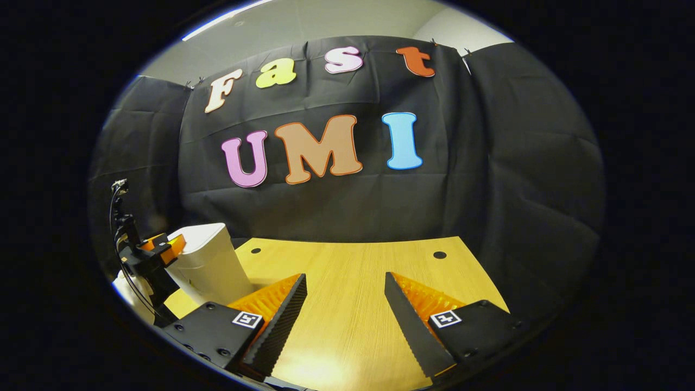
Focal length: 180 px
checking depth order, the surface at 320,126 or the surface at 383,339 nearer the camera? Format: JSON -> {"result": "surface at 383,339"}
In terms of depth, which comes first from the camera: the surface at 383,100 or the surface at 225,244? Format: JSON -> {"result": "surface at 225,244"}
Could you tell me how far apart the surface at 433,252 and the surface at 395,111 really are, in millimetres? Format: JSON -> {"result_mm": 698}
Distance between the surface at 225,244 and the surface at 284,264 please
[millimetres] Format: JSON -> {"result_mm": 298}
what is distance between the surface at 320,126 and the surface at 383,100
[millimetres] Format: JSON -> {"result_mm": 324}
